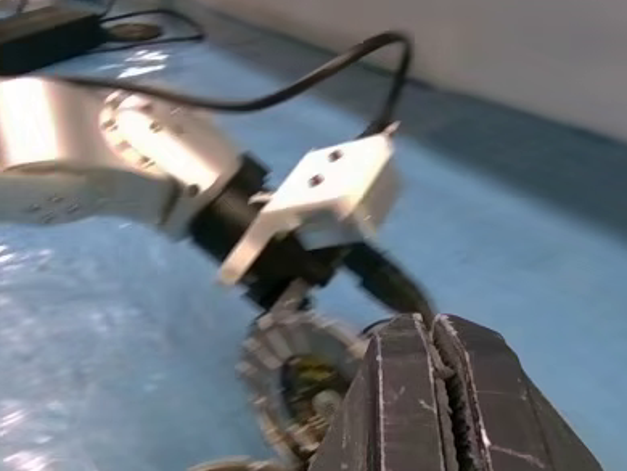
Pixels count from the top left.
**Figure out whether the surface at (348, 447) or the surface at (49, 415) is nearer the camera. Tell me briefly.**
The surface at (348, 447), it seems.

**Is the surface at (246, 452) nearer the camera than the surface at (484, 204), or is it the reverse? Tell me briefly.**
I'd say the surface at (246, 452).

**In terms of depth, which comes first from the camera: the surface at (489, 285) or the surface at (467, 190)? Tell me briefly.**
The surface at (489, 285) is nearer the lens.

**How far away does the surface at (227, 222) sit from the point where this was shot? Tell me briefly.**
Somewhere near 301 millimetres.

